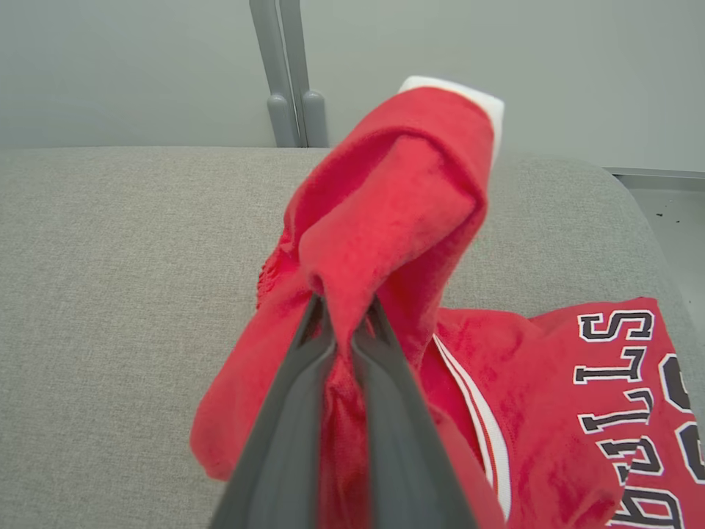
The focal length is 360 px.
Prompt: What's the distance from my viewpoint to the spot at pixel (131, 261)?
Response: 0.320 meters

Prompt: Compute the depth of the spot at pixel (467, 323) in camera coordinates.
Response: 0.278 meters

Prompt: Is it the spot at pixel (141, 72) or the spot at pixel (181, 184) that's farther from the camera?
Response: the spot at pixel (141, 72)

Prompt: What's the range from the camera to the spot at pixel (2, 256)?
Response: 0.323 meters

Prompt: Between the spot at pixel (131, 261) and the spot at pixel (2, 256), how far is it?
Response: 0.139 meters

